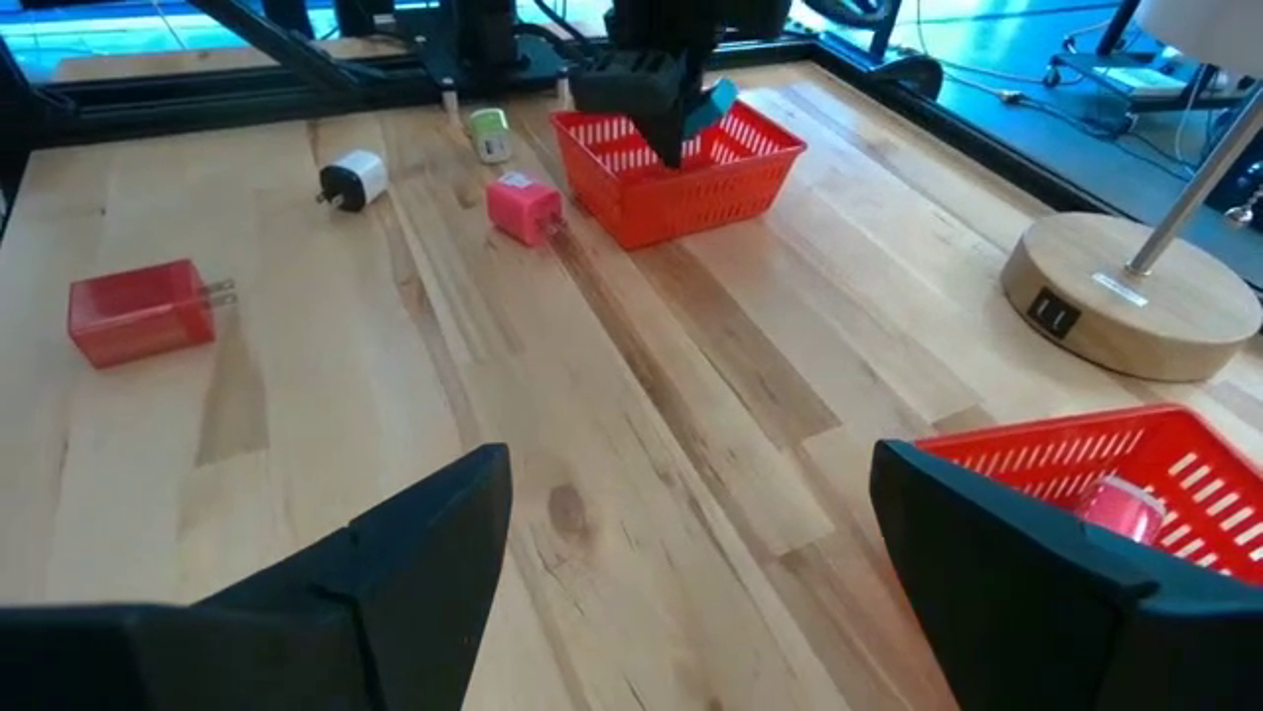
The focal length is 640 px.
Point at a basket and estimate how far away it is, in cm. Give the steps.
Location: (656, 204)
Edges: (569, 182), (787, 168)
Size in the image = √((787 - 569)² + (182 - 168)²) = 218 px
Real size ≈ 15.6 cm
Depth = focal length · real size / size in the image = 640 · 15.6 / 218 = 45.8 cm
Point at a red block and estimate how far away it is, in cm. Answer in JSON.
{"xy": [139, 316], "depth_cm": 32.1}
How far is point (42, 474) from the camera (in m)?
0.281
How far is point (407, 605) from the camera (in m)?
0.067
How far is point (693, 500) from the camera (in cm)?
30.0
